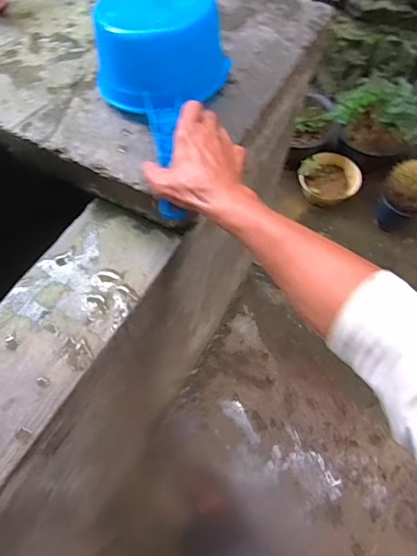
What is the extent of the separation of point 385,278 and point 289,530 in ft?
3.627

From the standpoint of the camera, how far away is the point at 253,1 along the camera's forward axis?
0.677m

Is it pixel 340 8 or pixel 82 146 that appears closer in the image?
pixel 82 146

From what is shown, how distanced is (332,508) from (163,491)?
1.610ft

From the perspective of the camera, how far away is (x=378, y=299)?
0.343 metres

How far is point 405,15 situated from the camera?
162.1 centimetres

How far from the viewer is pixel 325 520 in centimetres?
122.6

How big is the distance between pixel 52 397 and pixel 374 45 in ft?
6.059

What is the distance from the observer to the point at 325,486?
1274mm

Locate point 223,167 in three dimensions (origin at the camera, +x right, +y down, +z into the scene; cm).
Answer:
(1.4, -11.7, 44.0)

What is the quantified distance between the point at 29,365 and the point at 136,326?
0.142 meters

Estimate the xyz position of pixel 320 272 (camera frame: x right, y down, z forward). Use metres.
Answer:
(0.096, -0.005, 0.373)

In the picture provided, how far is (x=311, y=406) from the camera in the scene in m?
1.391

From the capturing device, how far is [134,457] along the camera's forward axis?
4.050 feet

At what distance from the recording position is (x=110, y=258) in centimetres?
53.9

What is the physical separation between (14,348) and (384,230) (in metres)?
1.564

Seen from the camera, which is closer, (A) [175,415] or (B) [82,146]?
(B) [82,146]

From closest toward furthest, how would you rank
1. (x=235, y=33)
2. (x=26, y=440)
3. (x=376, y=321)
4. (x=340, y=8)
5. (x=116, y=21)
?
(x=376, y=321) → (x=26, y=440) → (x=116, y=21) → (x=235, y=33) → (x=340, y=8)

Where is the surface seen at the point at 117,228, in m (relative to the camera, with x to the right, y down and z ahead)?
(-0.127, -0.069, 0.562)

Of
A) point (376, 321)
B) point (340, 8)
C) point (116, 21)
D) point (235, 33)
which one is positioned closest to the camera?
point (376, 321)

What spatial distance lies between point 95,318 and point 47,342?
63mm

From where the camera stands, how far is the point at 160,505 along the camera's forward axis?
1226 mm
